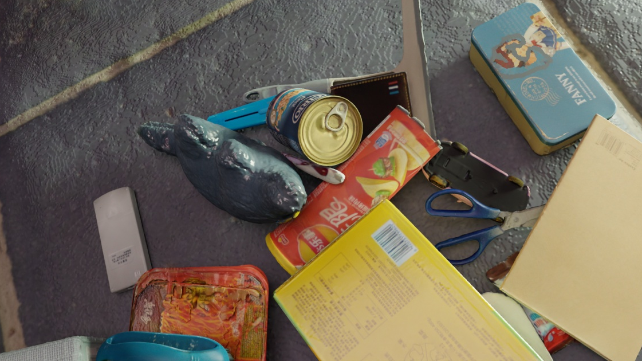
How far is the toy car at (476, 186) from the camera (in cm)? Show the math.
Edges: (435, 155), (524, 209)
True span across the view ≈ 11.9 cm
Span in pixels = √((524 - 435)² + (209 - 155)²) = 104 px
Focal length ≈ 530 px
Depth = focal length · true span / span in pixels = 530 · 11.9 / 104 = 60.6 cm
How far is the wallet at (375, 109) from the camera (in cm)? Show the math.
Edges: (330, 93), (407, 81)
True span across the view ≈ 9.4 cm
Span in pixels = √((407 - 330)² + (93 - 81)²) = 78 px
Depth = focal length · true span / span in pixels = 530 · 9.4 / 78 = 63.9 cm
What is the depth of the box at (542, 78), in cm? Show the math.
Edges: (497, 15), (582, 136)
True span across the view ≈ 17.0 cm
Span in pixels = √((582 - 497)² + (136 - 15)²) = 148 px
Depth = focal length · true span / span in pixels = 530 · 17.0 / 148 = 60.9 cm
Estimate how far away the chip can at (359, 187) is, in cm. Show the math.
Edges: (422, 123), (281, 264)
True span across the view ≈ 22.5 cm
Span in pixels = √((422 - 281)² + (264 - 123)²) = 199 px
Depth = focal length · true span / span in pixels = 530 · 22.5 / 199 = 59.9 cm
